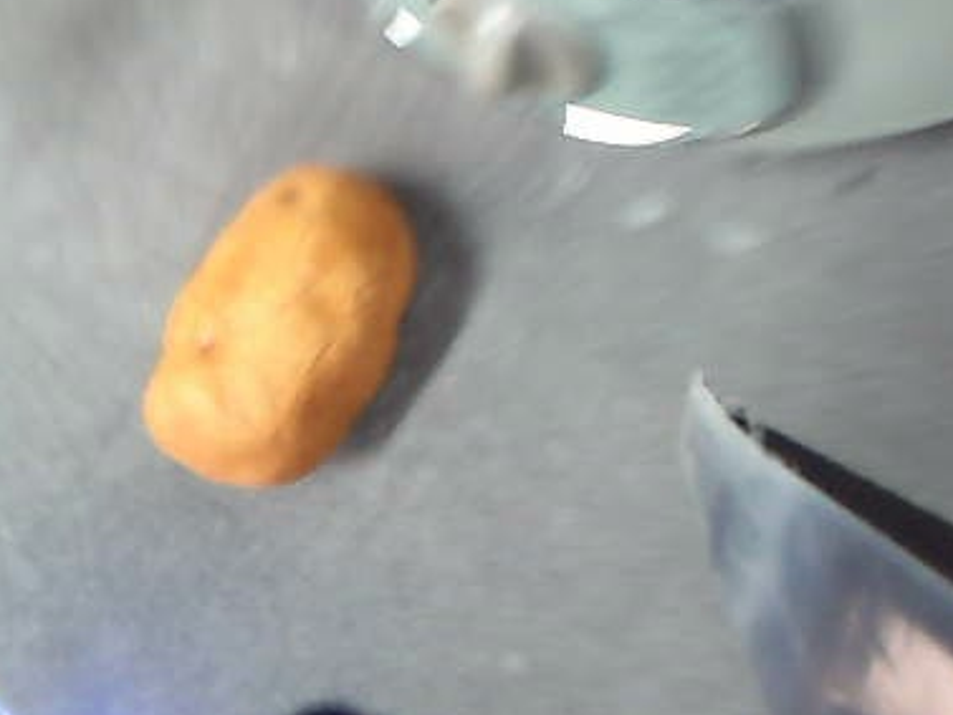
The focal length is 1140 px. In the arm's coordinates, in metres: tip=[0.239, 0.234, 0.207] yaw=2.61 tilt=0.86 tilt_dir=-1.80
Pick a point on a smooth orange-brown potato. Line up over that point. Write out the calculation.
Smooth orange-brown potato: pixel (281, 327)
Spot straight below the gripper: (545, 595)
Gap right in the picture ≈ -0.055 m
Gap up in the picture ≈ 0.060 m
Picture right, in the arm's axes = (cos(yaw), sin(yaw)) = (cos(2.61), sin(2.61)) = (-0.862, 0.507)
Picture up, in the arm's axes = (-sin(yaw), cos(yaw)) = (-0.507, -0.862)
Move = gap right · picture right + gap up · picture up = -0.055 · (-0.862, 0.507) + 0.060 · (-0.507, -0.862) = (0.017, -0.080) m
New position = tip + move = (0.239, 0.234) + (0.017, -0.080) = (0.256, 0.154) m
Distance to move = √(0.017² + (-0.080)²) = 0.082 m
Lined up before moving (within 0.02 m)? 0.082 ≥ 0.02, so no
